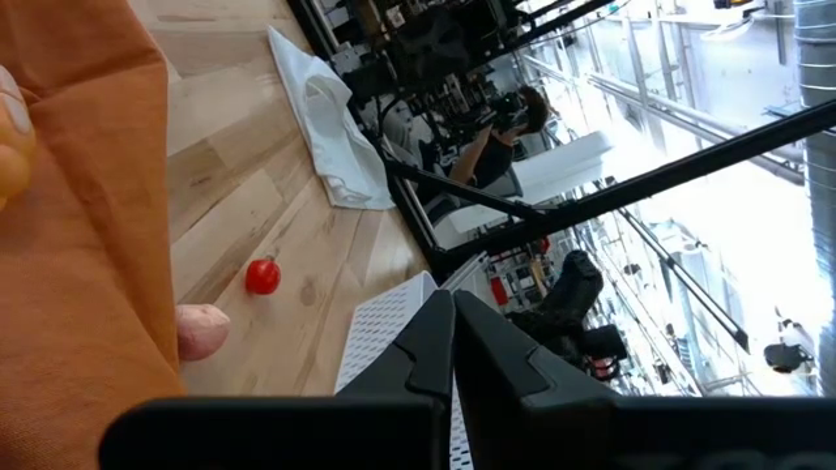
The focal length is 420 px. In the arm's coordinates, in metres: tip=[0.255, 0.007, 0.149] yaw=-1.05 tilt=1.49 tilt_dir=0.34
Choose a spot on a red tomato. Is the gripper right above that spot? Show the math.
Red tomato: at (263, 269)
Where the gripper would land: (97, 442)
Offset right in the image ≈ 0.038 m
Offset up in the image ≈ 0.163 m
Image right, in the arm's axes = (cos(yaw), sin(yaw)) = (cos(-1.05), sin(-1.05)) = (0.498, -0.867)
Image up, in the arm's axes = (-sin(yaw), cos(yaw)) = (0.867, 0.498)
Move = offset right · image right + offset up · image up = 0.038 · (0.498, -0.867) + 0.163 · (0.867, 0.498) = (0.160, 0.048) m
New position = tip + move = (0.255, 0.007) + (0.160, 0.048) = (0.415, 0.055) m
Length of the move = √(0.160² + 0.048²) = 0.167 m
Lined up (within 0.02 m)? 0.167 ≥ 0.02, so no
